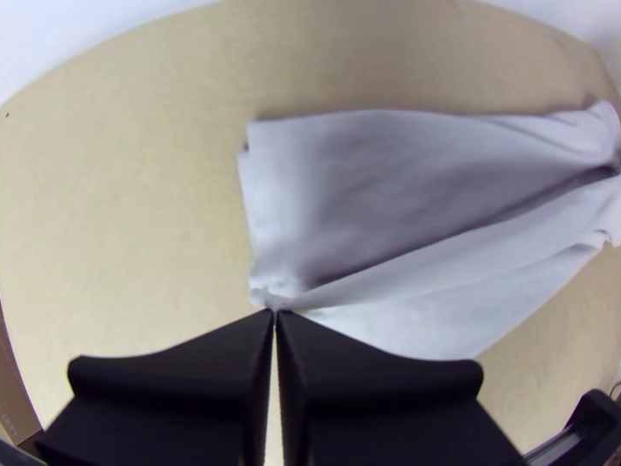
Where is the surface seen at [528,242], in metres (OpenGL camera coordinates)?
(0.214, -0.009, -0.234)

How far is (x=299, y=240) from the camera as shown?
0.215 meters

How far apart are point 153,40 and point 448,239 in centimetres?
33.2

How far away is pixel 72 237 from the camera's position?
0.196 m

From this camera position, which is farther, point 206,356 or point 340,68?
point 340,68

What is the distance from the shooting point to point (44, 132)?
19.9 centimetres

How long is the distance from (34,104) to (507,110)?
1.755ft

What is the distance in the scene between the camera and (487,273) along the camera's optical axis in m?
0.230

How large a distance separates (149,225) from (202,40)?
183 mm

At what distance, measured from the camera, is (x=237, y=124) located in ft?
0.733

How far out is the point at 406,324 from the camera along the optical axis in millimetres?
221

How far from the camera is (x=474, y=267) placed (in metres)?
0.228

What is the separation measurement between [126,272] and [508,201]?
340 mm

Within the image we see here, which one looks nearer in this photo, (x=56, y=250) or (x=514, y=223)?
(x=56, y=250)

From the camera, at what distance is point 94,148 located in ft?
0.674

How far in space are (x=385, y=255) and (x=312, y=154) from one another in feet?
0.309

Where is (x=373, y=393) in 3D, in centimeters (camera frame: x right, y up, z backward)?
(1.0, -2.3, -3.9)

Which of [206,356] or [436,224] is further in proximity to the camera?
[436,224]

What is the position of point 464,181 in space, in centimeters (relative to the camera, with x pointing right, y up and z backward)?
(13.5, 4.4, -23.3)

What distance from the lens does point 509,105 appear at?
0.880 ft
